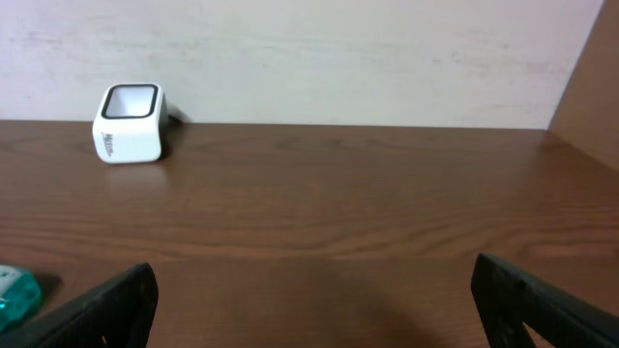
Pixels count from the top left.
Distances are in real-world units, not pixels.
(1) How distant is the point at [471, 140] from the point at [225, 144]?
Solution: Around 0.448 metres.
(2) Distance from camera: which is greater, the point at [389, 202] or the point at [232, 43]?
Solution: The point at [232, 43].
(3) Checking: how far is the point at [471, 140] from my camera right now?
Solution: Around 0.584 metres.
(4) I'm checking: the point at [393, 333] further than 0.3 metres from the camera? (yes/no)
Solution: No.
(5) The point at [119, 235] is how far from the camera?
Solution: Around 0.337 metres.
